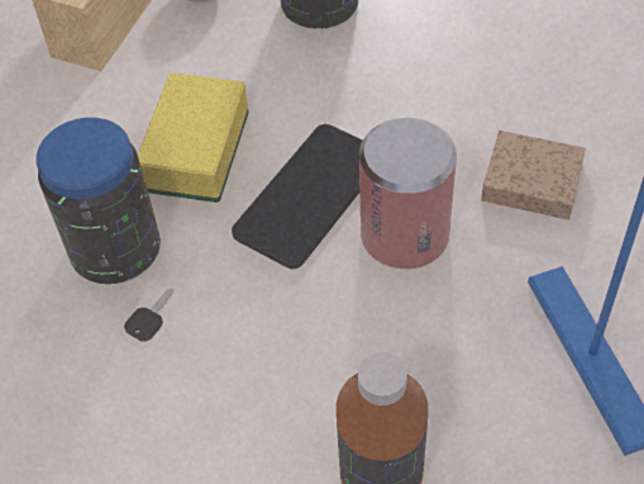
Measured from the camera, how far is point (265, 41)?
105.5cm

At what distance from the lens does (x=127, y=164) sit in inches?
31.93

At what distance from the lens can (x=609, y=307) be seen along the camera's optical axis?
77.4 centimetres

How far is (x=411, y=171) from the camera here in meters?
0.815

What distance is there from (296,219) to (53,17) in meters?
0.303

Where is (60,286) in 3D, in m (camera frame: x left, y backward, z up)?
(0.214, -0.901, -0.037)

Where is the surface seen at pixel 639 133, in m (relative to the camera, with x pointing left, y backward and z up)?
(-0.282, -0.970, 0.096)

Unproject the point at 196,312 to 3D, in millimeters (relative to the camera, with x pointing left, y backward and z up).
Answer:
(100, -882, -56)

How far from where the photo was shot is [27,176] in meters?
0.970

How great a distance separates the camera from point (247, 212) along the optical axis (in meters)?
0.927

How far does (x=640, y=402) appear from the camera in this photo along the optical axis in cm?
80.7

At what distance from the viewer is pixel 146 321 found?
875mm

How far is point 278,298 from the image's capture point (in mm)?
886
